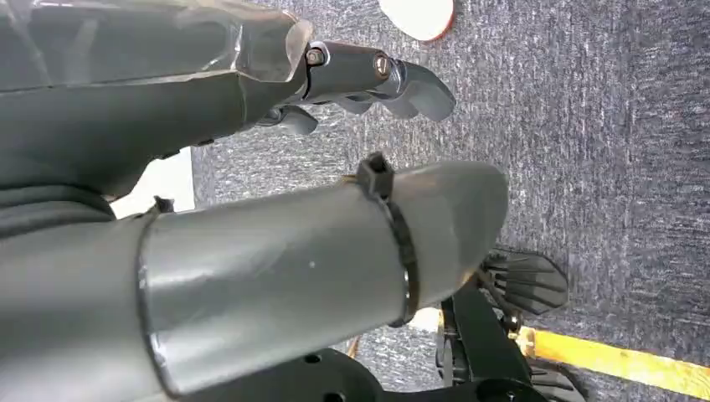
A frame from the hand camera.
Question: Guess how far the spot at column 540, row 377 is from the lens. Report lengths in cm. Tell me briefly.
Answer: Looks like 55.5 centimeters.

Question: Guess how far the spot at column 558, row 323 is from the lens. Report lengths in cm. Tell me briefly.
Answer: Looks like 54.7 centimeters.

Question: Guess how far the spot at column 578, row 30 is from the lens. Report lengths in cm. Tell me briefly.
Answer: Looks like 50.0 centimeters.

Question: Guess how far the spot at column 173, row 180 is from the lens. Report lengths in cm. Tell me briefly.
Answer: Looks like 113.1 centimeters.

Question: Guess how far the spot at column 603, row 169 is from the lens. Report lengths in cm. Tell me briefly.
Answer: Looks like 49.7 centimeters.

